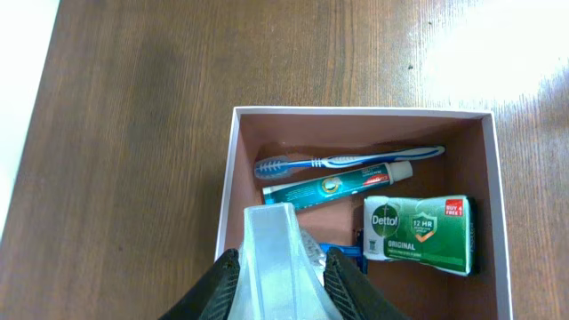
**Question:** Should a centred tool travel towards or away from the right side of the frame to grab the green packet at column 418, row 229?
A. away from B. towards
**Answer:** B

**Question:** Knock the teal toothpaste tube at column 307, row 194 into the green packet at column 418, row 229: which way does the green packet at column 418, row 229 go on camera, left or right?
A. right B. left
**Answer:** A

